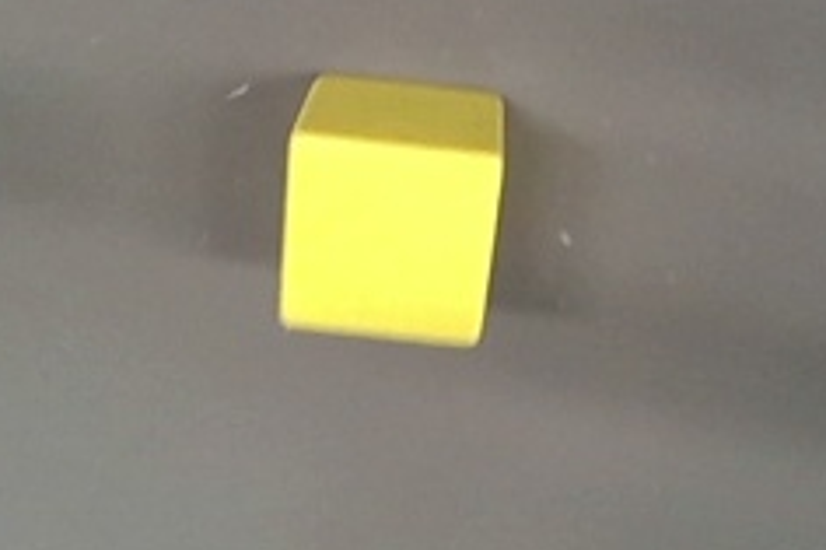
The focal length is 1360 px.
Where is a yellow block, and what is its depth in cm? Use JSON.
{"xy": [397, 162], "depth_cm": 31.2}
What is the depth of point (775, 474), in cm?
39.3
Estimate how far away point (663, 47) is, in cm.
34.8
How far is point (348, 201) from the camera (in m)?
0.32
